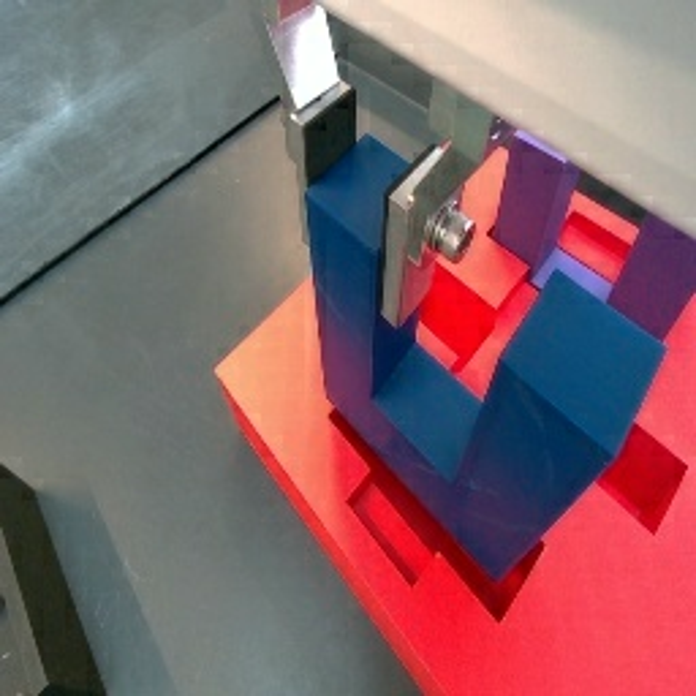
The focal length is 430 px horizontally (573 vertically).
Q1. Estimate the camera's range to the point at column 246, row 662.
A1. 22.0 cm.

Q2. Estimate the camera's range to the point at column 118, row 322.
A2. 33.3 cm.

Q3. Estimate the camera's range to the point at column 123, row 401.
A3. 30.0 cm.

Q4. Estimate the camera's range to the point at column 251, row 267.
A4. 34.6 cm.

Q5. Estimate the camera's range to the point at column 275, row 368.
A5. 23.5 cm.

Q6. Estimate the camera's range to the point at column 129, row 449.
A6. 28.2 cm.

